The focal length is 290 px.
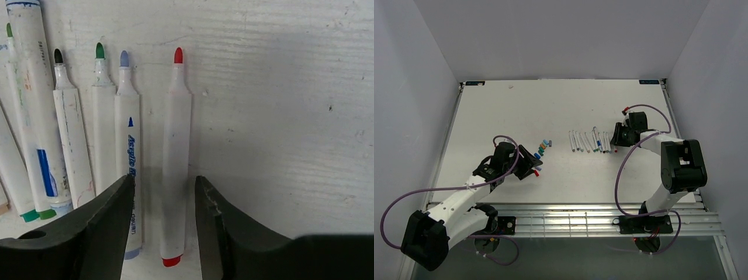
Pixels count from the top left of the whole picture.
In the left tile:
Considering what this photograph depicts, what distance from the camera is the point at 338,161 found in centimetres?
13.0

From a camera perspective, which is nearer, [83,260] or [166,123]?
[83,260]

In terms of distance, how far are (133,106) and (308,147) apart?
84 mm

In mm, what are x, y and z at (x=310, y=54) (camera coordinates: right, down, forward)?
(51, -35, 124)

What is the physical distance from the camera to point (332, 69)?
0.123 meters

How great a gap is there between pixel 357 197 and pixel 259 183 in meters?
0.043

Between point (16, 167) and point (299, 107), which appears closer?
point (299, 107)

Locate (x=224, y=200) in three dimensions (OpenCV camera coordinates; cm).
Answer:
(1.4, 2.3, 11.0)

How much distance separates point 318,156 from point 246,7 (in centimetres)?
7.2

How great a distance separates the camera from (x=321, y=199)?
13.6 cm

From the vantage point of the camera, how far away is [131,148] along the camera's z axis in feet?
0.492

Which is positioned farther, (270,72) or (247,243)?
(270,72)

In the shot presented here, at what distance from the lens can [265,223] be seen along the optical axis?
0.477ft

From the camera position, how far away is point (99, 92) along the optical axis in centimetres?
14.3

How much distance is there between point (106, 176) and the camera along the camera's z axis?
0.509ft

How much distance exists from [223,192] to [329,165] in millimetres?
50

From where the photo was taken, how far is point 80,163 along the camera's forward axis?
0.157m
